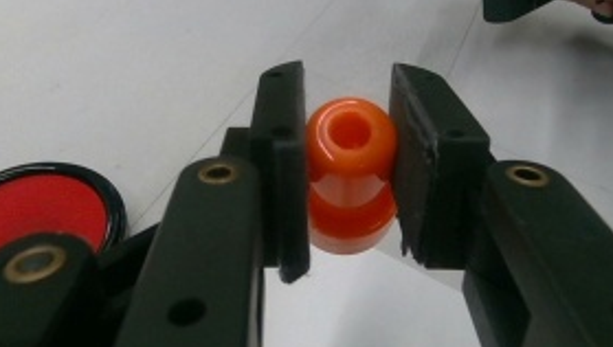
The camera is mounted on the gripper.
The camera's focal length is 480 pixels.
Range to the point at (x=56, y=143)? (Unit: mm) ~220 mm.
For this photo, is the point at (x=302, y=290) or the point at (x=231, y=102) closer to the camera? The point at (x=302, y=290).
The point at (x=585, y=225) — depth? (Unit: mm) ~65 mm.
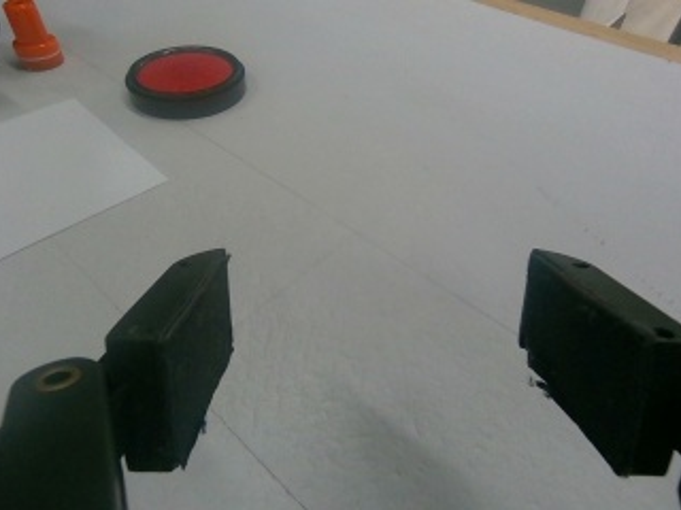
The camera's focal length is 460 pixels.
Range to the point at (x=320, y=319)? (Unit: mm) ~168 mm.
For this photo, is the point at (x=79, y=270) or the point at (x=484, y=73) closer to the camera? The point at (x=79, y=270).
The point at (x=462, y=430) — depth? (Unit: mm) ~141 mm.
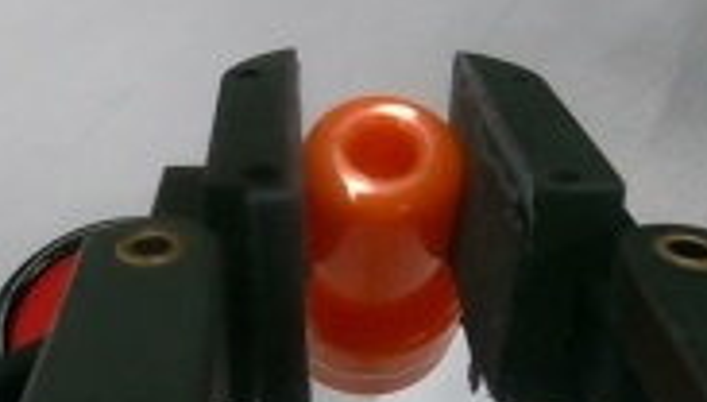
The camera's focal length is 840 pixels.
Range to the point at (x=13, y=187)? (Unit: mm) ~236 mm.
For this photo, is the point at (x=241, y=260) or the point at (x=562, y=9) closer to the camera? The point at (x=241, y=260).
The point at (x=388, y=137) — depth? (Unit: mm) ~103 mm.
